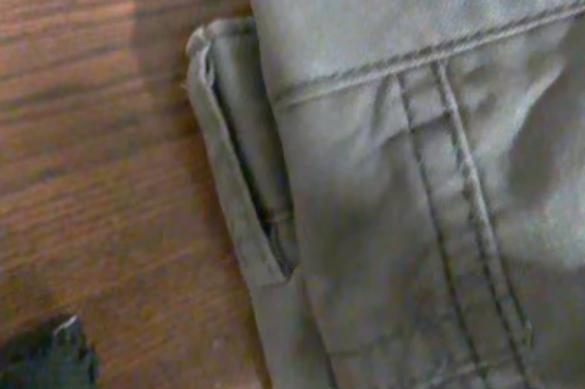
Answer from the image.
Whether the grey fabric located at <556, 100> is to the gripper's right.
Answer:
Yes.
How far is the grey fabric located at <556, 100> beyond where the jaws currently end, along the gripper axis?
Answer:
0.022 metres.
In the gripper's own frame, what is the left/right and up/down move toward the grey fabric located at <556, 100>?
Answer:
Right 0.035 metres, up 0.036 metres.
